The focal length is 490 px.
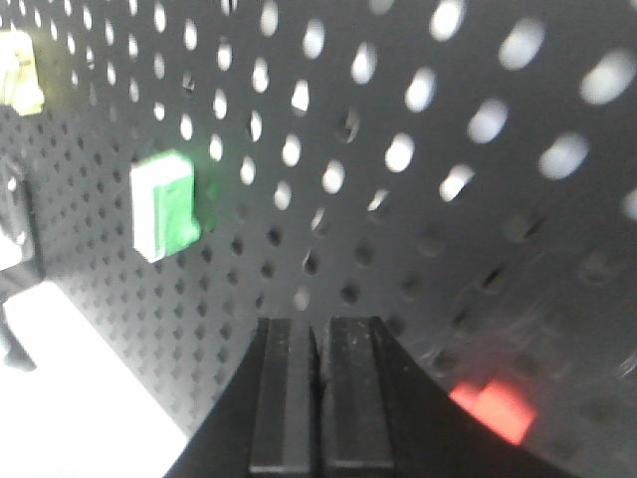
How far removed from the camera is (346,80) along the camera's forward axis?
5.31 inches

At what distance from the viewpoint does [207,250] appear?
20.6cm

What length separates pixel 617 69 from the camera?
100mm

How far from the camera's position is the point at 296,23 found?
0.14 m

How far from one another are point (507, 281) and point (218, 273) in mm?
120

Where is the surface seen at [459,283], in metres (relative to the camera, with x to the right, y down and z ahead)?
(0.038, 0.016, 0.135)

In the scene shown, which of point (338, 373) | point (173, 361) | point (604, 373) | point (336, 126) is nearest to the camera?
point (338, 373)

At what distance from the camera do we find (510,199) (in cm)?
11.9

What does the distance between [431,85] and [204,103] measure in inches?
3.46

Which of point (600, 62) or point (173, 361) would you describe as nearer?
point (600, 62)

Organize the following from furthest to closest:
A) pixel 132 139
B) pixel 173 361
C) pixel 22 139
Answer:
1. pixel 22 139
2. pixel 173 361
3. pixel 132 139

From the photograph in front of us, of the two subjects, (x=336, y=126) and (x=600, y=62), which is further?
(x=336, y=126)

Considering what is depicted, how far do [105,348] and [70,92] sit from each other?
16.0cm

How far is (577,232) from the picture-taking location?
112 mm

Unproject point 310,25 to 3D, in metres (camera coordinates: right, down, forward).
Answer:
(-0.002, -0.055, 0.137)

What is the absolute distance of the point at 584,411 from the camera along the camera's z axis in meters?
0.12

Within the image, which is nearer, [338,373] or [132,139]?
[338,373]

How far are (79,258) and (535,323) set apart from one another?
0.851 feet

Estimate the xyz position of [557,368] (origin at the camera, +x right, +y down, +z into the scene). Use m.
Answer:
(0.061, 0.037, 0.126)

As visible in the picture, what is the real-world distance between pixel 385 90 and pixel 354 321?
6.1cm

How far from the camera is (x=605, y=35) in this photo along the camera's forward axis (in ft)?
0.33

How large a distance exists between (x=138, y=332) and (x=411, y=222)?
19.4 cm

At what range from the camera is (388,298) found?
150mm
